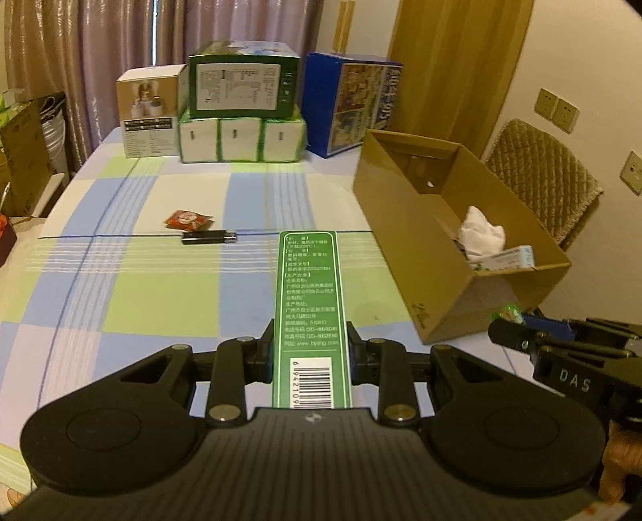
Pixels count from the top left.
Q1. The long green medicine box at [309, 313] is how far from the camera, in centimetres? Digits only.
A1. 12.2

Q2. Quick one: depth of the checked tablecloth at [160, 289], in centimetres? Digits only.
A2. 34.5

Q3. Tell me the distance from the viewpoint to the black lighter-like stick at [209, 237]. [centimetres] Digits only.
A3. 41.7

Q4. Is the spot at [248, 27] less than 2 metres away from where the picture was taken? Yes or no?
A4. yes

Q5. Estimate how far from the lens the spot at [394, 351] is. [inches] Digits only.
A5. 3.7

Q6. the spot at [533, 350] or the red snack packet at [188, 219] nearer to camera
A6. spot at [533, 350]

